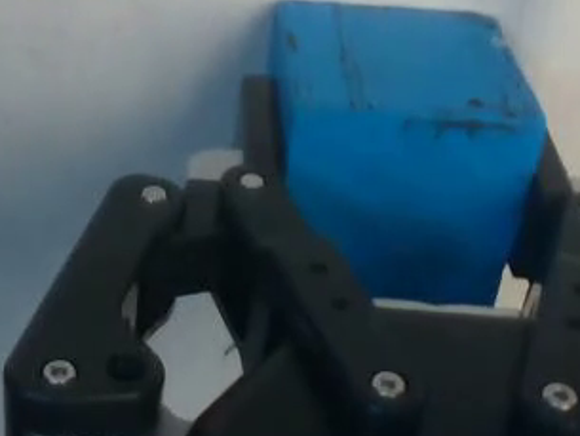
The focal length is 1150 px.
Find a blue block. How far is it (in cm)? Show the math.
Location: (411, 109)
Edge pixels: (288, 147), (537, 163)
Size in pixels = √((537 − 288)² + (163 − 147)²) = 250 px
Physical size ≈ 4.7 cm
Depth = focal length × physical size / size in pixels = 1150 × 4.7 / 250 = 21.6 cm
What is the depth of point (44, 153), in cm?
27.4
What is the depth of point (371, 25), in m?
0.24
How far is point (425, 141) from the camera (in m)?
0.22
